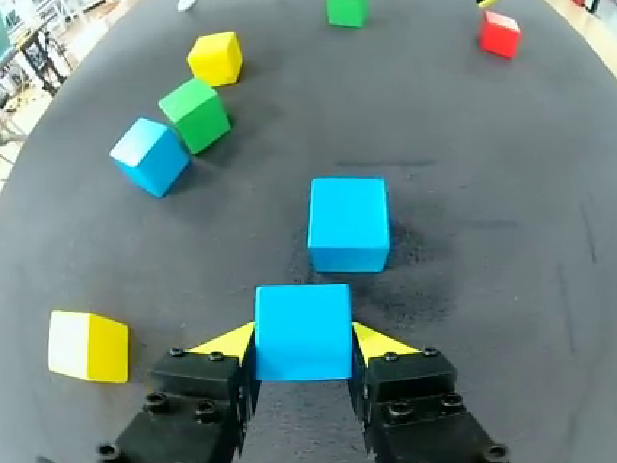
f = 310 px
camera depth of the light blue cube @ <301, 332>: 9 cm
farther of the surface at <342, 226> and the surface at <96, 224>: the surface at <96, 224>
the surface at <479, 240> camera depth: 13 cm
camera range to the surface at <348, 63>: 20 cm
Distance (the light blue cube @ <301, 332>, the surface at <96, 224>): 15 cm
